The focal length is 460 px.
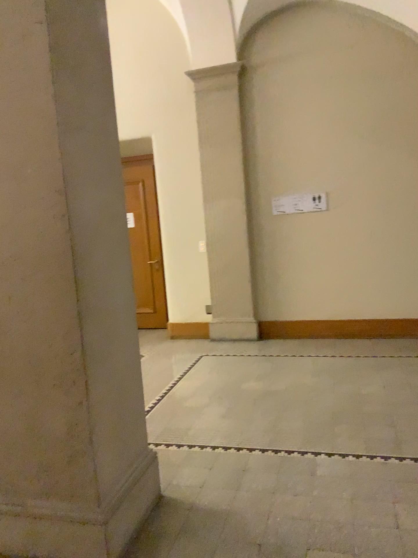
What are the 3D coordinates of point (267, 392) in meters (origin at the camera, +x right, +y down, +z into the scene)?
(0.50, 1.00, 3.87)

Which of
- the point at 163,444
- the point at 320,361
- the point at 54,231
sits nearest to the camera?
the point at 54,231

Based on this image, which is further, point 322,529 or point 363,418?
point 363,418

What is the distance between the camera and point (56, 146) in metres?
1.86

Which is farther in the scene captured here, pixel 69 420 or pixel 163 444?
pixel 163 444

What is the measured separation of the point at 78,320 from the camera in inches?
75.6

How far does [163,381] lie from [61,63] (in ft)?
10.1

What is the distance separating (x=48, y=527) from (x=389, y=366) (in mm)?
3277

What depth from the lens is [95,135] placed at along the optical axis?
6.83ft

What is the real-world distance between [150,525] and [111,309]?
42.3 inches

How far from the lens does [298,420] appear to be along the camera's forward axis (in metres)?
3.29

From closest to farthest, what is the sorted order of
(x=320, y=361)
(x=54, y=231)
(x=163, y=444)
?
1. (x=54, y=231)
2. (x=163, y=444)
3. (x=320, y=361)

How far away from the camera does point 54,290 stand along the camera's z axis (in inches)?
76.1

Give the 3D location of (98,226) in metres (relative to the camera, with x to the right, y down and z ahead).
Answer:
(-0.50, -0.21, 2.09)

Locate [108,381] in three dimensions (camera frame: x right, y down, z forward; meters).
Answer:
(-0.45, 0.50, 2.11)

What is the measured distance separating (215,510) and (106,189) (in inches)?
65.9

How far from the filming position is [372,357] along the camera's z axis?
459 centimetres

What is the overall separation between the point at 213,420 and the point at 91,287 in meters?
1.80

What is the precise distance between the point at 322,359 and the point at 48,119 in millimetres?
3641

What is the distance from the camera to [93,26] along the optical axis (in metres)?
2.05

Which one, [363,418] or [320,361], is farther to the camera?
[320,361]

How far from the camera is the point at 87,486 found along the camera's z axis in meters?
2.00

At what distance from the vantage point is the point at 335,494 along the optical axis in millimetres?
2373
